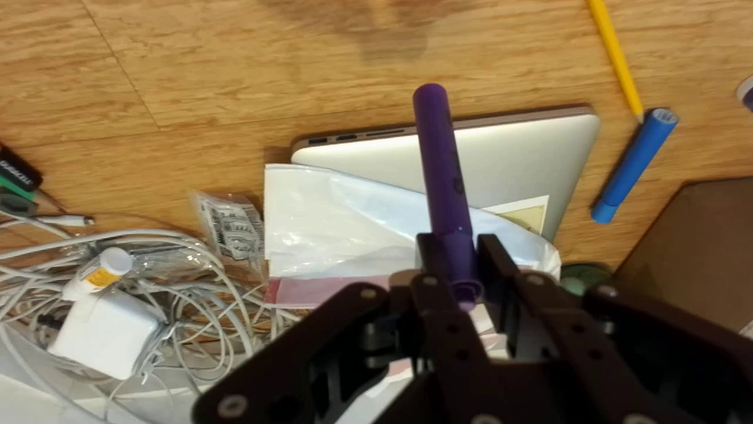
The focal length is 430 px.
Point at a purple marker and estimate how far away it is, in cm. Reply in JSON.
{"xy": [443, 177], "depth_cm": 17.6}
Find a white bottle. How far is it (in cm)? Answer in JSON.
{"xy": [108, 267], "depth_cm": 34.5}
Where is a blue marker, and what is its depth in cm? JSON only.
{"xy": [662, 119], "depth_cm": 30.6}
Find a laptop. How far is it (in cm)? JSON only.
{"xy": [524, 151], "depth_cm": 31.4}
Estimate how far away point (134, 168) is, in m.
0.311
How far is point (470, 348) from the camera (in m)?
0.091
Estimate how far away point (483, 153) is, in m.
0.312
